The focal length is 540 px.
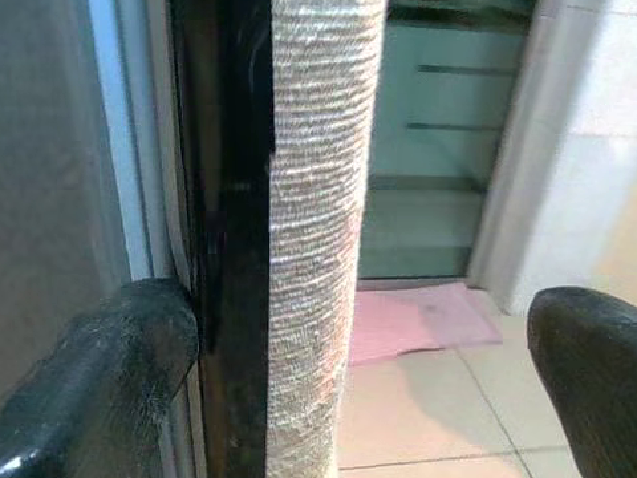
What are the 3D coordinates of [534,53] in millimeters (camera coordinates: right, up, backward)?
(433, 371, -1099)

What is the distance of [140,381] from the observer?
2.92 inches

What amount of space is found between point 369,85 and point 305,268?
30 millimetres

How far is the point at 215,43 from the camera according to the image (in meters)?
0.068

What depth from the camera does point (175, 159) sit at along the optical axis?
0.267 feet

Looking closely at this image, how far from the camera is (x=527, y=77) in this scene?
112.1 cm

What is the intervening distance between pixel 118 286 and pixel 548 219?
1193mm

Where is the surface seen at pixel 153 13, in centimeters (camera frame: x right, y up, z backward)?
(-2.3, 3.1, -7.5)

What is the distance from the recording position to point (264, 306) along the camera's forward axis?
0.291ft

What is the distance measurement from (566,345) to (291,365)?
0.151 ft

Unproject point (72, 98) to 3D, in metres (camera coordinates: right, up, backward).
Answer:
(-0.037, 0.021, -0.083)

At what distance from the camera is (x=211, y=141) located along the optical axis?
74 millimetres

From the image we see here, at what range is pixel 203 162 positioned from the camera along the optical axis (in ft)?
0.249

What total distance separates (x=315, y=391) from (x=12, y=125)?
0.069 m

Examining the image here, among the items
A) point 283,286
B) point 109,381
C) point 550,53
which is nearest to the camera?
point 109,381

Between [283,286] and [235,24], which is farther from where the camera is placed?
[283,286]

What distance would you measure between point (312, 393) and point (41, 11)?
0.253 feet

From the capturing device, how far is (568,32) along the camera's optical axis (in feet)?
3.362

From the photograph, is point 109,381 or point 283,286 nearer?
point 109,381

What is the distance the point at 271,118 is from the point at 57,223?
0.044 m

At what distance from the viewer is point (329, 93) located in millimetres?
78

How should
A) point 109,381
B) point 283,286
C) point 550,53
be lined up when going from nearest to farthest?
point 109,381
point 283,286
point 550,53

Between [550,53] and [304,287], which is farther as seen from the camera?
[550,53]
